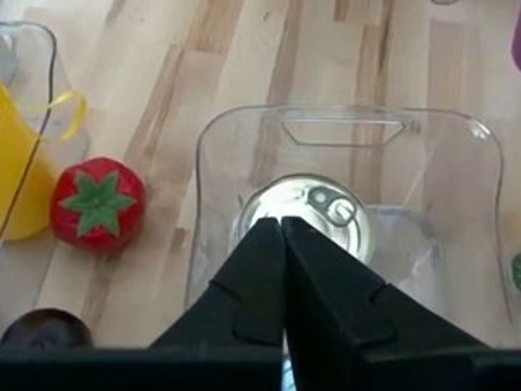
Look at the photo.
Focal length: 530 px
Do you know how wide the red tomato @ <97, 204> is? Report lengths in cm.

6.1

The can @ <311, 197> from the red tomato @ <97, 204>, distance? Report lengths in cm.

14.0

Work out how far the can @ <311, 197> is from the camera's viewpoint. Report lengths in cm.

34.4

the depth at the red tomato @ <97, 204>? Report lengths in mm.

344

